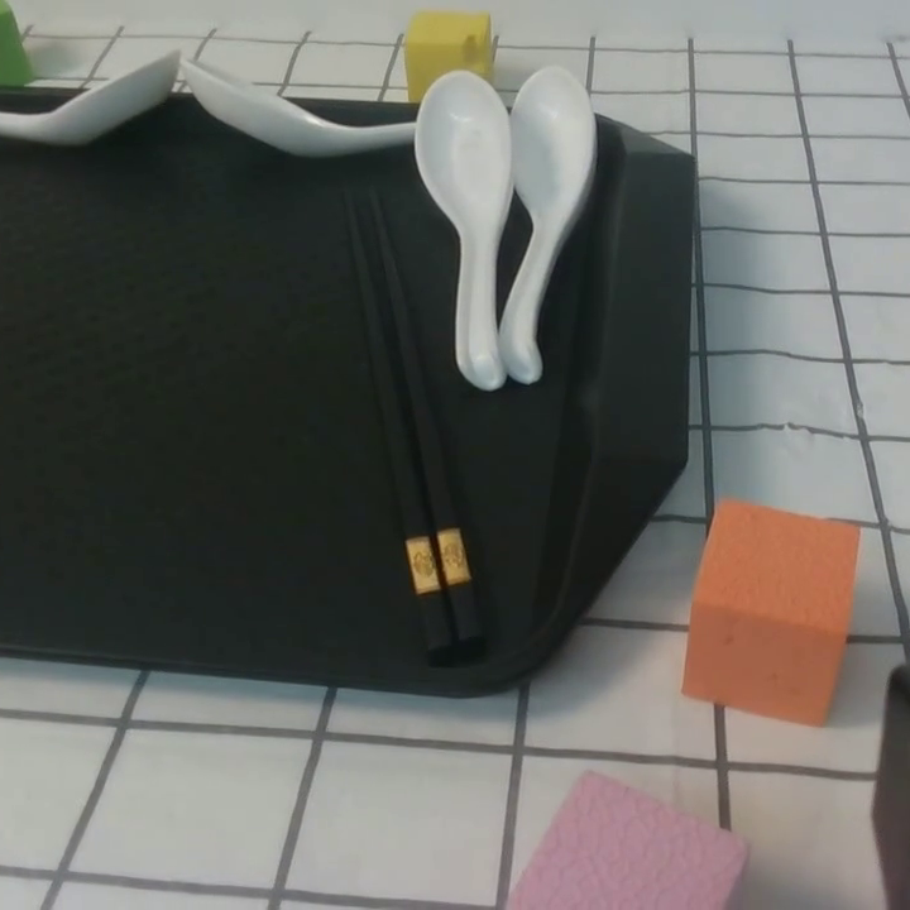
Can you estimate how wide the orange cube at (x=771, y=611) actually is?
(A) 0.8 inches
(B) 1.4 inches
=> B
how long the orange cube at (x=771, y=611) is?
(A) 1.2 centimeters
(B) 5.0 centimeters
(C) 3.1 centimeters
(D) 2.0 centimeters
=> B
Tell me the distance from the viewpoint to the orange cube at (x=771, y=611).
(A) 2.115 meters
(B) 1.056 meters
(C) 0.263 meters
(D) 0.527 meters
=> C
